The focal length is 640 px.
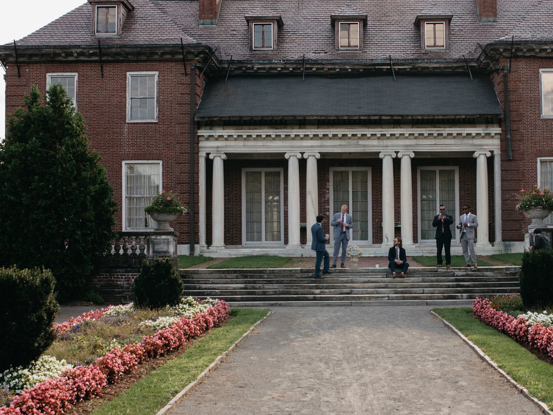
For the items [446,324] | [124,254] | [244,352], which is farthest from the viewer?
[124,254]

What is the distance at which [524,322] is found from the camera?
10863 mm

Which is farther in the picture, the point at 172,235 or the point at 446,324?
the point at 172,235

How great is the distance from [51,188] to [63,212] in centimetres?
69

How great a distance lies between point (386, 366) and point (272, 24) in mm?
21144

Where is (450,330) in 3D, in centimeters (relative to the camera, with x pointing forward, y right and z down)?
(1167, 323, 230)

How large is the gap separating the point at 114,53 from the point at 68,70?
6.61 feet

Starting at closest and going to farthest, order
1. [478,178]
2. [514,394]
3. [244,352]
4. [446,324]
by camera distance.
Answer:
[514,394]
[244,352]
[446,324]
[478,178]

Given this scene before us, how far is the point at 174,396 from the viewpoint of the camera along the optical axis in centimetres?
768

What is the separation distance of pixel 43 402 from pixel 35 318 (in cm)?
126

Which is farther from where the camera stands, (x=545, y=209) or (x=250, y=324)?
(x=545, y=209)

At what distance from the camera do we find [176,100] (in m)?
24.7

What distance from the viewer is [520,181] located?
75.7ft

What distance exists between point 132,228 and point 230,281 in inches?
329

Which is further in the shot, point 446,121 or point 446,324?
point 446,121

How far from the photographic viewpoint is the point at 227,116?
2401 centimetres

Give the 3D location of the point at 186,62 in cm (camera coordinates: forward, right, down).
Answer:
(2471, -329, -540)

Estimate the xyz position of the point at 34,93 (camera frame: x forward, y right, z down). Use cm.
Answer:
(1790, -628, -301)

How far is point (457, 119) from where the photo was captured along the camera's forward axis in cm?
2319

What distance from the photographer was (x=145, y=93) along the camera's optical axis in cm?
2512

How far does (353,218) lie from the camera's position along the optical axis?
2578 cm

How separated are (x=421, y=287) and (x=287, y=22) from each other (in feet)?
52.6

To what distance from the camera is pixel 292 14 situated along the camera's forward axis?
29179 mm
